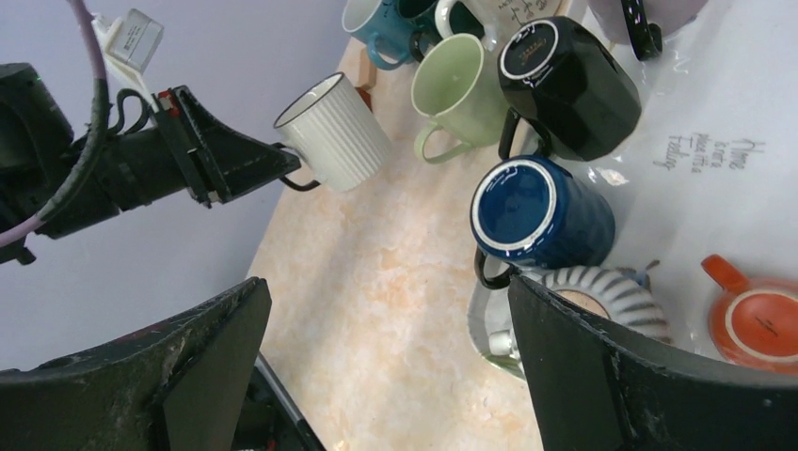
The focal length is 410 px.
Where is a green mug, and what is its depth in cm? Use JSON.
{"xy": [464, 110], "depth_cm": 38.4}
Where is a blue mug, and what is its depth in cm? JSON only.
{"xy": [541, 218], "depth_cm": 28.3}
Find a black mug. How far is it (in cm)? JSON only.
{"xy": [569, 88], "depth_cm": 28.9}
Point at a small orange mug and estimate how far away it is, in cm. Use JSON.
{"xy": [755, 307], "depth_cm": 21.8}
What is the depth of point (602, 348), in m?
0.08
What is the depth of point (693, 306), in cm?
28.1
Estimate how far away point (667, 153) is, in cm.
31.7
